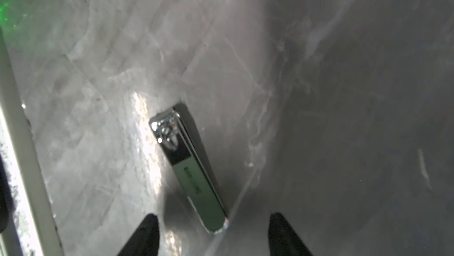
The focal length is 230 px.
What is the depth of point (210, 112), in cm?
10.3
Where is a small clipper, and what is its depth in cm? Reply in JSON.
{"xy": [168, 124], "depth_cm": 10.4}
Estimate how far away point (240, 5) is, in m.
0.100
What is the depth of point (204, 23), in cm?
10.1
